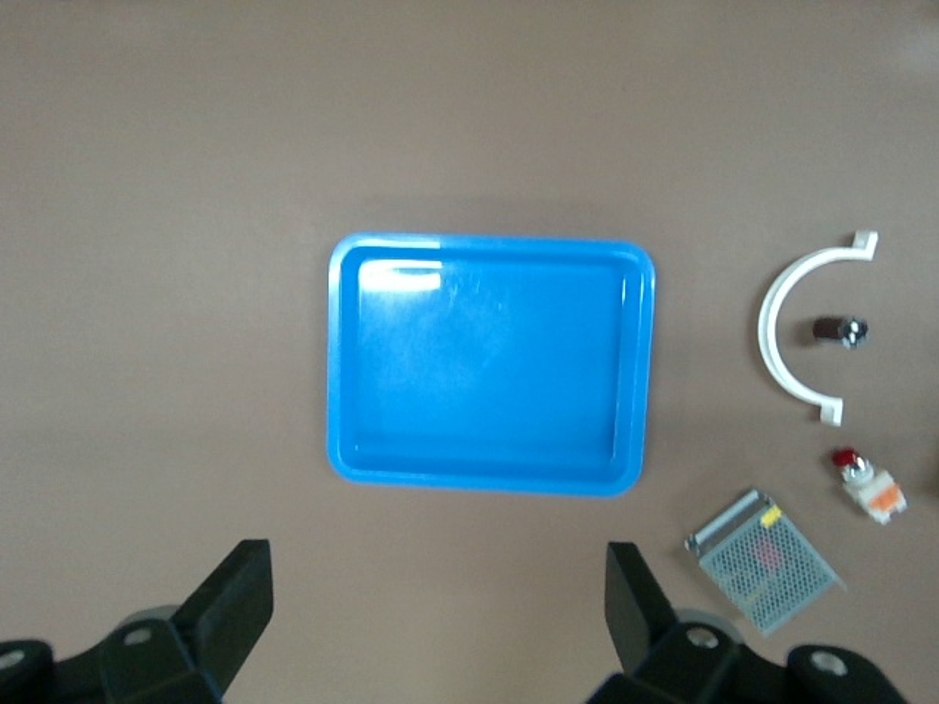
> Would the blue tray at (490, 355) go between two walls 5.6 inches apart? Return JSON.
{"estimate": false}
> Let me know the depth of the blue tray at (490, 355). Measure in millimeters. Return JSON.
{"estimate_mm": 617}
